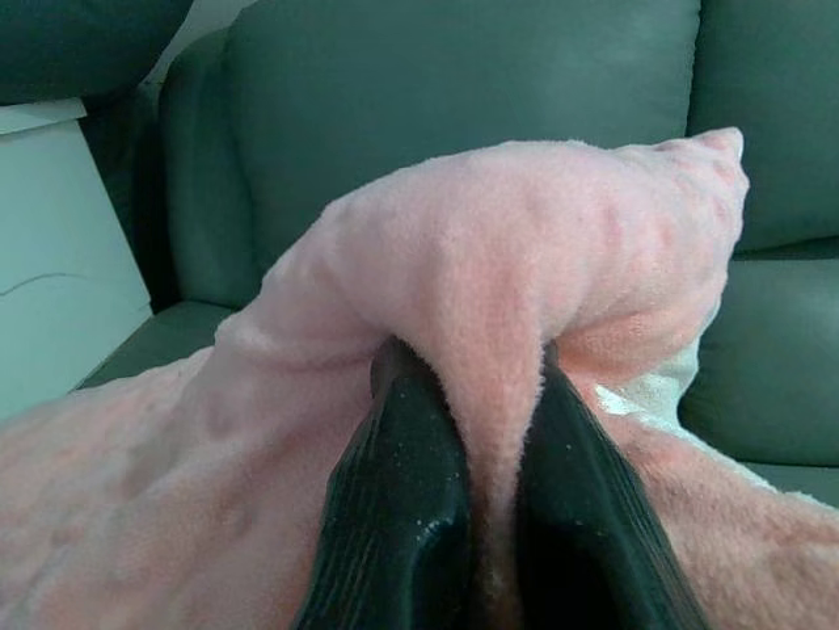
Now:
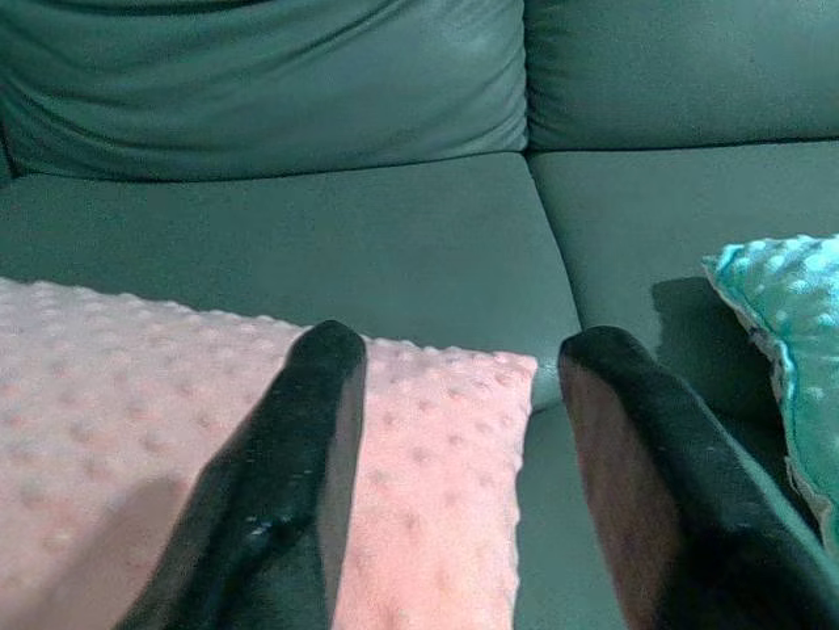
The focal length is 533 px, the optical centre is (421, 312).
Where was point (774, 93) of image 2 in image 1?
out of view
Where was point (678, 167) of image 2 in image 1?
out of view
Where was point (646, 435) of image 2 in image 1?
on the gripper
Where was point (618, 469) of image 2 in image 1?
on the gripper
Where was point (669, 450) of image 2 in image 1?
on the gripper
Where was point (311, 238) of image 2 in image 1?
hidden
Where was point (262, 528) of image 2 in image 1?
on the gripper
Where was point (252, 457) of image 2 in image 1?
on the gripper
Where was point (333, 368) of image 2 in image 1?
on the gripper
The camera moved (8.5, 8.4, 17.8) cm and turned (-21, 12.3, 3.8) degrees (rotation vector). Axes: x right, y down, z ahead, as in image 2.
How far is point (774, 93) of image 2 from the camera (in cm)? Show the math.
Same point in image 1: out of view, so can't triangulate
Depth ≈ 50.5 cm
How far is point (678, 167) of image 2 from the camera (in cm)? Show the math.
Same point in image 1: out of view, so can't triangulate
Depth ≈ 48.2 cm
